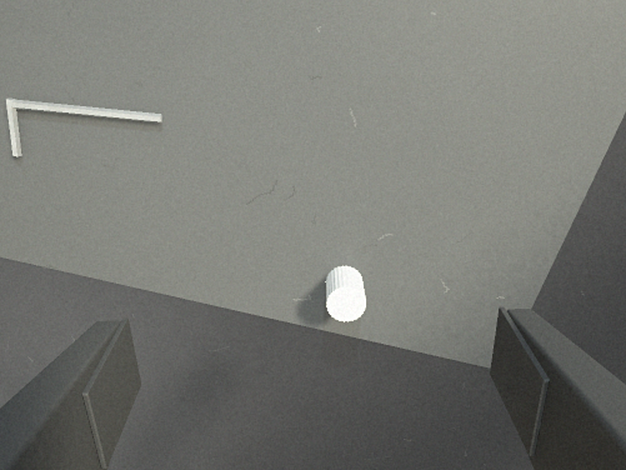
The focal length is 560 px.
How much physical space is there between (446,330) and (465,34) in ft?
0.40

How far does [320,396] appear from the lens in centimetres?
26.1

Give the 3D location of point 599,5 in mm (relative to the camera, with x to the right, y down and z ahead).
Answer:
(100, -80, 198)

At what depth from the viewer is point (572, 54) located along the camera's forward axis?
20.4cm

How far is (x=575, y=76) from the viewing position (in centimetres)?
20.7

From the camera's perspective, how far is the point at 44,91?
8.28 inches

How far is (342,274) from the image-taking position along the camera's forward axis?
0.748 ft

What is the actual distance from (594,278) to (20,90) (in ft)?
0.79

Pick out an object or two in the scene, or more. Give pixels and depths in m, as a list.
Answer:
- hex key (70, 110): 0.210 m
- cap (345, 294): 0.219 m

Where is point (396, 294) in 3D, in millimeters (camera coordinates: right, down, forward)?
(36, 26, 241)

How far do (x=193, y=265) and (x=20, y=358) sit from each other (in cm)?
9.6

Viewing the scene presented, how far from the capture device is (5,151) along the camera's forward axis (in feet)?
0.72

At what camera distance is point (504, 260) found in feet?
0.77

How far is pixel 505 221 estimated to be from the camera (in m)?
0.23
